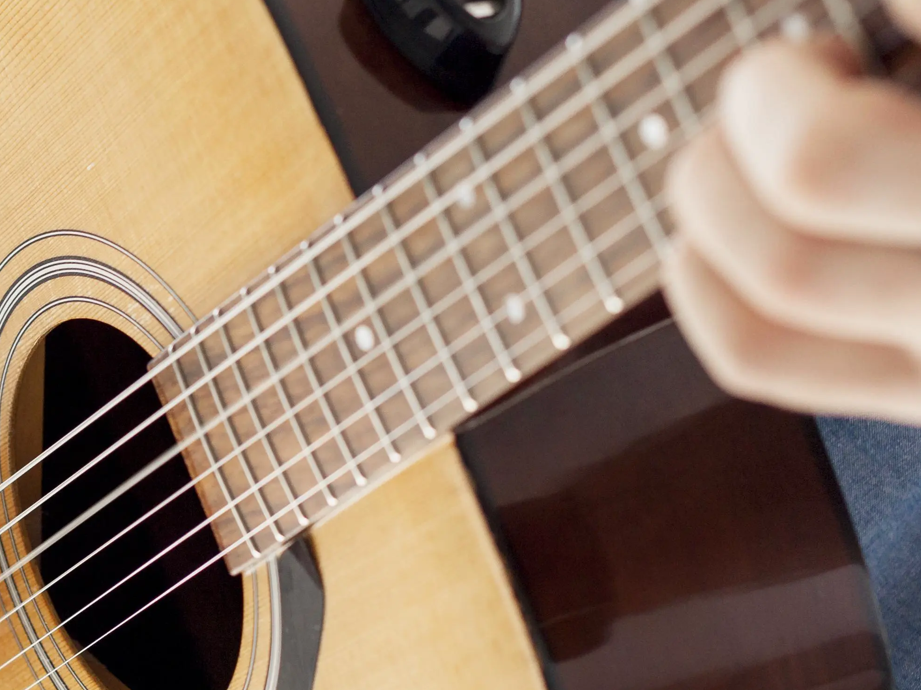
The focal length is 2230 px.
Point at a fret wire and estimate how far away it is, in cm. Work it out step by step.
Location: (342, 344)
Opposite edges: (305, 239), (364, 484)
Apparent span = √((364 - 305)² + (484 - 239)²) = 252 px
Actual span ≈ 4.8 cm
Distance from the camera = focal length × actual span / apparent span = 2230 × 4.8 / 252 = 42.5 cm
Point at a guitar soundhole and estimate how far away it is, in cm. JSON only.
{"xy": [127, 532], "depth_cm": 50.0}
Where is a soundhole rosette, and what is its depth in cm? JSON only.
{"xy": [66, 539], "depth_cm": 52.4}
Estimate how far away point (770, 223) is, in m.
0.344
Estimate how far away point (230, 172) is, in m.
0.456
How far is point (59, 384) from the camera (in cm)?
52.6
